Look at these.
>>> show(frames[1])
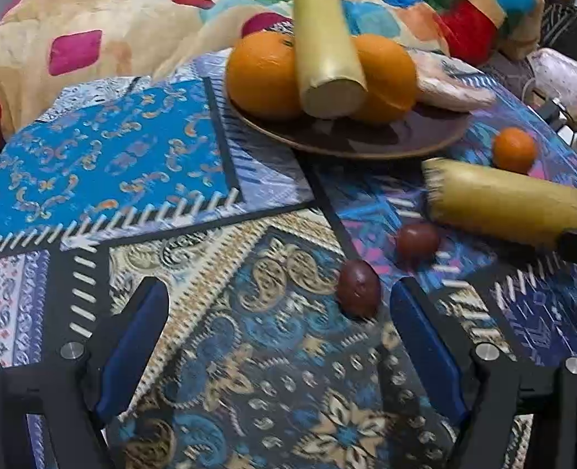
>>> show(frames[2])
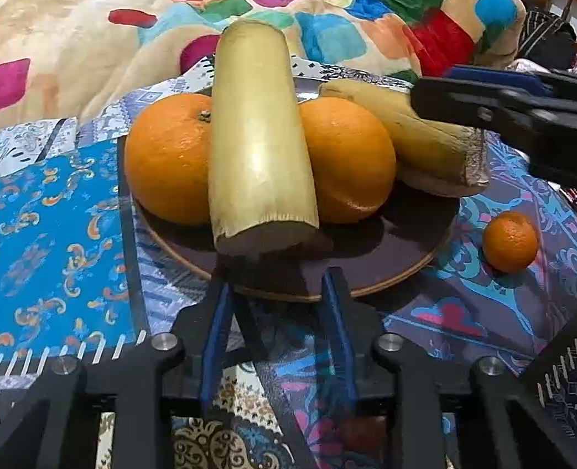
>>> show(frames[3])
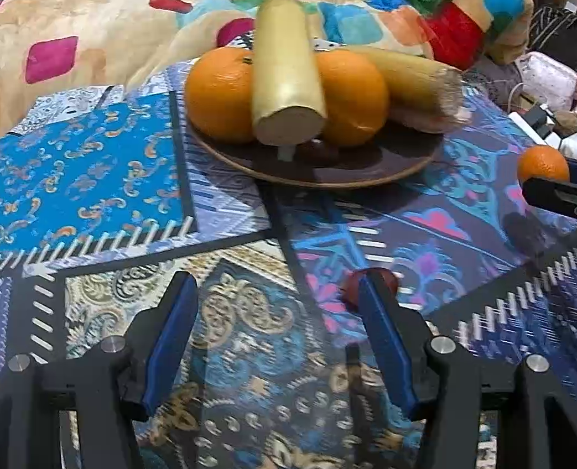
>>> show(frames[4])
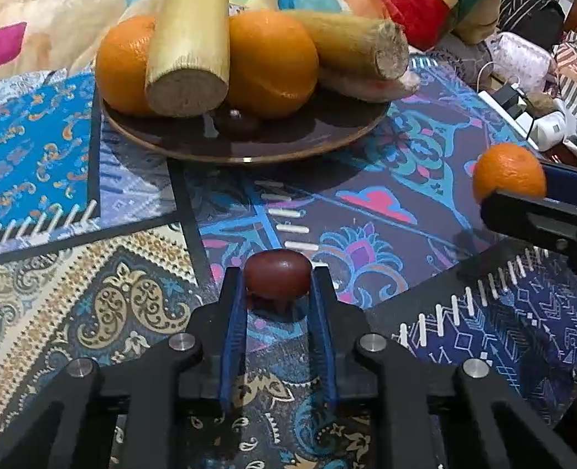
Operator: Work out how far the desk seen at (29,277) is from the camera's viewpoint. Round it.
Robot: approximately 0.13 m
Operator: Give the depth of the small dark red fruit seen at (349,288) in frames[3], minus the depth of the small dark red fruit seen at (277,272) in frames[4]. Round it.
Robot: 0.03 m
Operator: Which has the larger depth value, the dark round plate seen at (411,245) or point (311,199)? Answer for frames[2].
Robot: the dark round plate seen at (411,245)
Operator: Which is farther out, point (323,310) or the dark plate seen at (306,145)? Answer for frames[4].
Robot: the dark plate seen at (306,145)
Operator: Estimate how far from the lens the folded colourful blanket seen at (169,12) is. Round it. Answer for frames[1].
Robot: approximately 0.43 m
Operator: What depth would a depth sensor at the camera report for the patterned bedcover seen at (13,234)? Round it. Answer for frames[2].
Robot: approximately 0.16 m
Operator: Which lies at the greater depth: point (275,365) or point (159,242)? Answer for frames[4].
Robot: point (159,242)
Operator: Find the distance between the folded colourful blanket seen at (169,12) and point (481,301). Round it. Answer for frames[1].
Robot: approximately 0.56 m
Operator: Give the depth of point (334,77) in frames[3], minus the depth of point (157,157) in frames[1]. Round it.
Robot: -0.03 m
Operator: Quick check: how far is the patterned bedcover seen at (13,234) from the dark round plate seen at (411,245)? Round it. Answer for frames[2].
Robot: approximately 0.23 m
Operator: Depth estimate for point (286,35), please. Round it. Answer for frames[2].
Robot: approximately 0.44 m
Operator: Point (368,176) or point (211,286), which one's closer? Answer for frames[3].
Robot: point (211,286)
